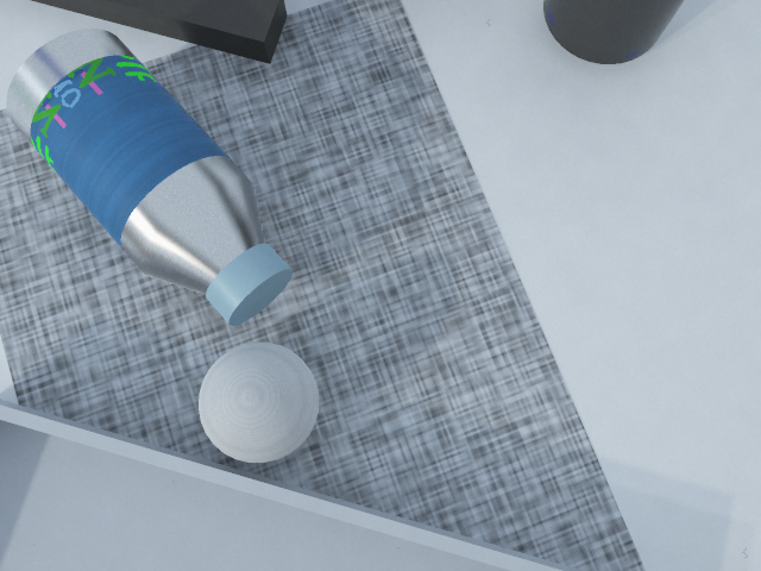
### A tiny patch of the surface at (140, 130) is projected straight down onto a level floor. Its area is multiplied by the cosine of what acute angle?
15 degrees.

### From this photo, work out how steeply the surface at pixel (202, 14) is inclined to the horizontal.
0 degrees.

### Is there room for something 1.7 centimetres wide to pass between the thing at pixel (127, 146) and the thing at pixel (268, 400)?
Nope.

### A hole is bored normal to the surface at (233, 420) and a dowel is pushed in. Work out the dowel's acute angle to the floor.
65 degrees.

